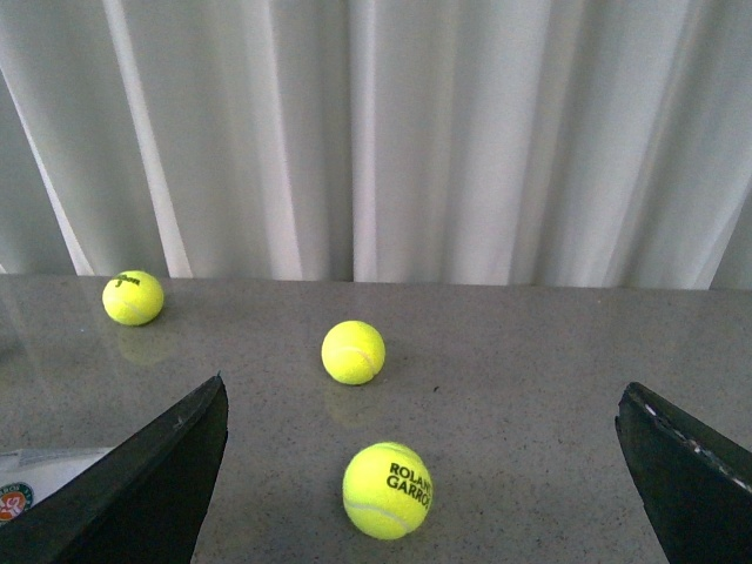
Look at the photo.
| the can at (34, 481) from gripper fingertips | 0.442 m |
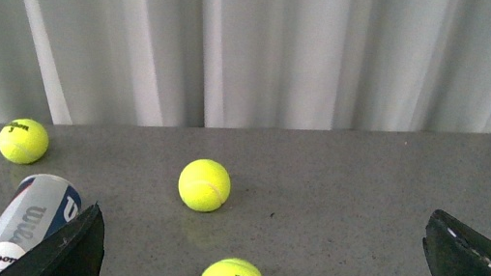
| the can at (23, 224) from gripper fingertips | 0.362 m |
